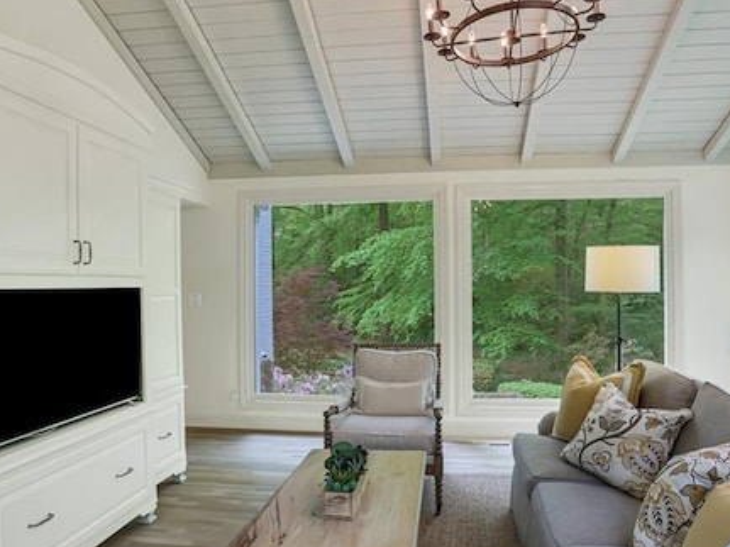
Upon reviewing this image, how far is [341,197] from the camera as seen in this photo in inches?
200

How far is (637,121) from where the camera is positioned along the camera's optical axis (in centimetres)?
401

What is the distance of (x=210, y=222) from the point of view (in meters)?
5.30

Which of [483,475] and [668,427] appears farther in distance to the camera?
[483,475]

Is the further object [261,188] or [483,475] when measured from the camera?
[261,188]

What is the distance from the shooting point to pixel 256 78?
4011 millimetres

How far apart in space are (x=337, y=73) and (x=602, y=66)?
188cm

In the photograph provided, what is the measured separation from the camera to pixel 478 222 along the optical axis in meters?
4.87

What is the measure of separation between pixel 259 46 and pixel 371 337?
273cm

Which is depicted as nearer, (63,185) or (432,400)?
(63,185)

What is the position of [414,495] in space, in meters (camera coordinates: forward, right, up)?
(2.27, 0.22, -0.96)

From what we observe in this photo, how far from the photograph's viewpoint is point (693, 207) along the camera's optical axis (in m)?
4.52

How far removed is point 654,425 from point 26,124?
302cm

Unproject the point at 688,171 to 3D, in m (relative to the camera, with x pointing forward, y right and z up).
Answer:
(4.53, 2.87, 0.90)

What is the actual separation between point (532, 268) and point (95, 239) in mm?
3572

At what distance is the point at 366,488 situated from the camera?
2338 mm

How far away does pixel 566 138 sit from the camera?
4.42 metres

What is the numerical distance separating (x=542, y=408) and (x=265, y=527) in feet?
11.2

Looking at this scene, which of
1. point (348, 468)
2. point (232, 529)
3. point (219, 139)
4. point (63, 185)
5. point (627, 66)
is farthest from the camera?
point (219, 139)

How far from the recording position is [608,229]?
4706 millimetres

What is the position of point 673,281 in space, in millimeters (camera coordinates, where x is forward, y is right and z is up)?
(4544, 2741, -76)

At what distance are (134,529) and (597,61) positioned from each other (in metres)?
4.18

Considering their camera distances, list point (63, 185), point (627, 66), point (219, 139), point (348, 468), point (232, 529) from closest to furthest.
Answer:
1. point (348, 468)
2. point (63, 185)
3. point (232, 529)
4. point (627, 66)
5. point (219, 139)
